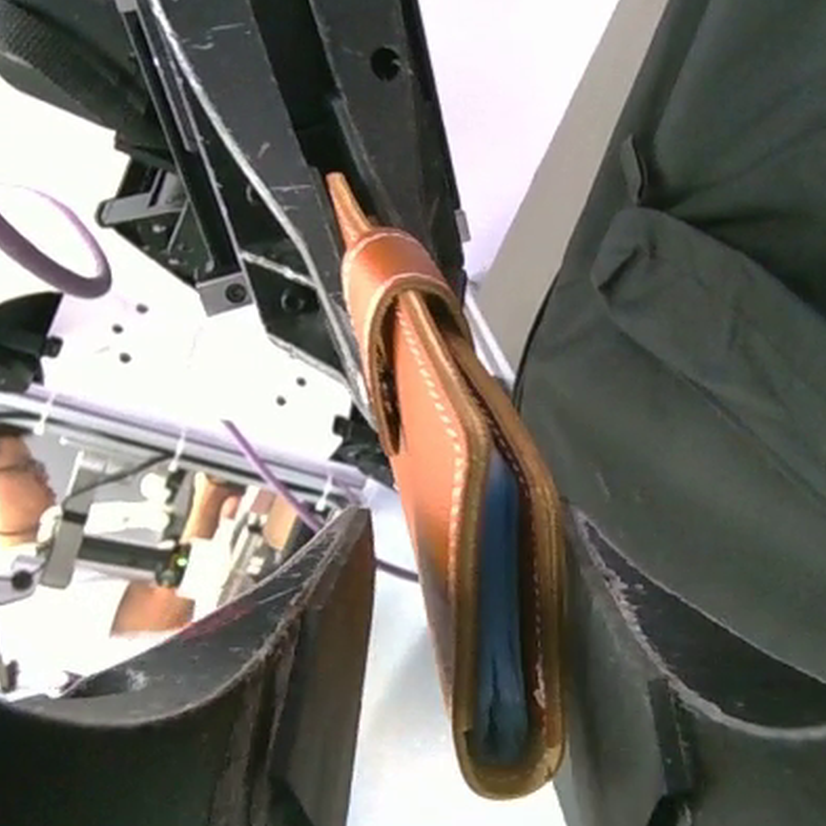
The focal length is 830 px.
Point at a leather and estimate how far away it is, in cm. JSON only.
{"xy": [463, 507], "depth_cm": 11.4}
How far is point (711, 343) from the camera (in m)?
0.33
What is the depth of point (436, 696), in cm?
66.9
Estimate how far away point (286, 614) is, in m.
0.09
